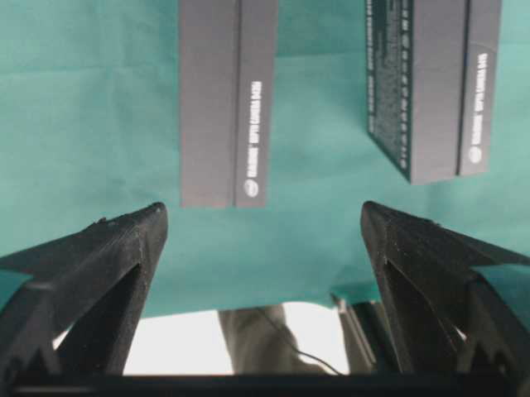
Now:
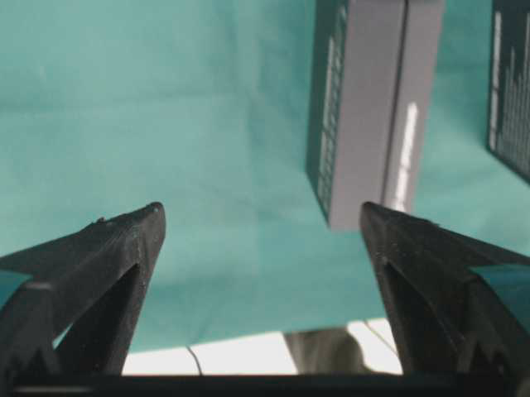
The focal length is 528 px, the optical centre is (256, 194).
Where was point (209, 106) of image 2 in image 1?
[73, 81]
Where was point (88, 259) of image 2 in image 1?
on the gripper
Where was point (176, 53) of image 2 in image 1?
[33, 24]
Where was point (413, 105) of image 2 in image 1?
[257, 83]
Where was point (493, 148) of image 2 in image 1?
[372, 132]
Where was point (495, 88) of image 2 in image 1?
[370, 72]
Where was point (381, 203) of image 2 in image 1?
[233, 183]
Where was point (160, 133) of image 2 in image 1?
[22, 108]
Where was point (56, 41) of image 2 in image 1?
out of view
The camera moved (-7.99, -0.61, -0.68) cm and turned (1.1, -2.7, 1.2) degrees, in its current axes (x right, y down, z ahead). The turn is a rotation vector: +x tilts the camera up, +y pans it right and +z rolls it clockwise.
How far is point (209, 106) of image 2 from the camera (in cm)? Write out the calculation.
Same point in image 1: (73, 81)
Lens distortion: small
With the camera's turn undone = (73, 81) rotated by (-1.1, 2.7, -1.2) degrees = (99, 97)
Parallax in x = 99 - 209 = -110 px
Pixels from centre = 99 - 256 = -157 px
Depth = (focal length · move right - pixels from centre · move ahead) / parallax = (528 · (-7.99) - (-157) · (-0.68)) / (-110) = (-4218.72 - 106.76) / (-110) = -4325.48 / (-110) = 39.3 cm
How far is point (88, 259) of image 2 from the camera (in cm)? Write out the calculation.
Same point in image 1: it moves with the camera, so can't triangulate
Estimated depth ≈ 11.1 cm
